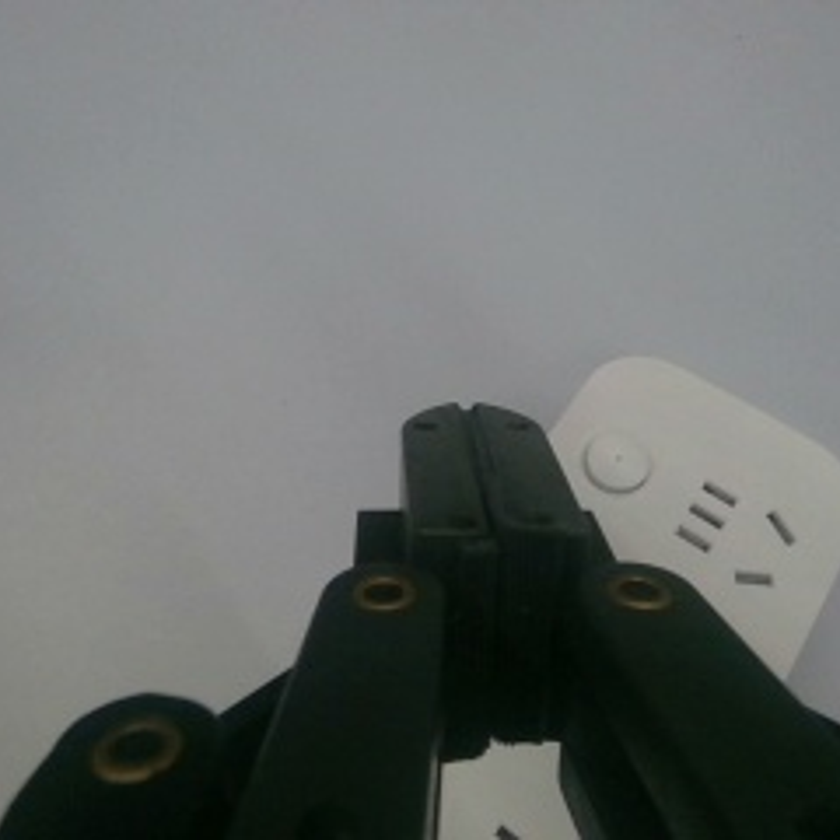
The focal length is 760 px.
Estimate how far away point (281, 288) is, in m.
0.239
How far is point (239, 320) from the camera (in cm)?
23.4
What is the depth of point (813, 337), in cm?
22.4
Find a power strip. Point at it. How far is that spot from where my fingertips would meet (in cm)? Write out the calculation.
Where the fingertips would meet: at (444, 464), depth ~ 11.2 cm
Power strip: at (733, 509), depth ~ 16.8 cm
Forward = object depth - fingertip depth = 16.8 - 11.2 = 5.6 cm
Right of the fingertips ~ 6.8 cm
Down from the fingertips ~ 1.3 cm
Distance = sqrt(forward**2 + right**2 + down**2) = sqrt(5.6**2 + 6.8**2 + 1.3**2) = 8.9 cm
